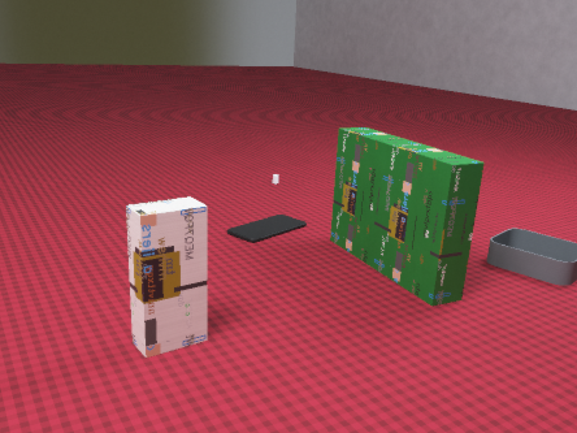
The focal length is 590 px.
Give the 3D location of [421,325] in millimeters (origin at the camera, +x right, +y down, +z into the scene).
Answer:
(183, 150, 801)

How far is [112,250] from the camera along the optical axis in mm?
1011

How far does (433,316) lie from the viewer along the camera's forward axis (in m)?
0.83

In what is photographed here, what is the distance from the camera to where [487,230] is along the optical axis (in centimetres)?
121.5

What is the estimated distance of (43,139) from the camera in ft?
6.20

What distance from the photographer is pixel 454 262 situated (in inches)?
33.57

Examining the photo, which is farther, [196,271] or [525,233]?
[525,233]

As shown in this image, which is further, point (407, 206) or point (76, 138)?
point (76, 138)

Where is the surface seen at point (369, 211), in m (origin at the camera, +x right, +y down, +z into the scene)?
(0.136, -0.008, 0.983)

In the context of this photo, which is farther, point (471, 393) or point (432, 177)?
point (432, 177)

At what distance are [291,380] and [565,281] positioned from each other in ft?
1.78

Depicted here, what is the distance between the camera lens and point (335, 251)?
3.468 ft

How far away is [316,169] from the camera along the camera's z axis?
5.482ft

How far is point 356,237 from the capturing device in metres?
1.03

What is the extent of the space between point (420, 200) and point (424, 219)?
0.03 m

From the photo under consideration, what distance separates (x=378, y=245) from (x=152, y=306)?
42.8 cm

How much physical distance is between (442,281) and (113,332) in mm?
464
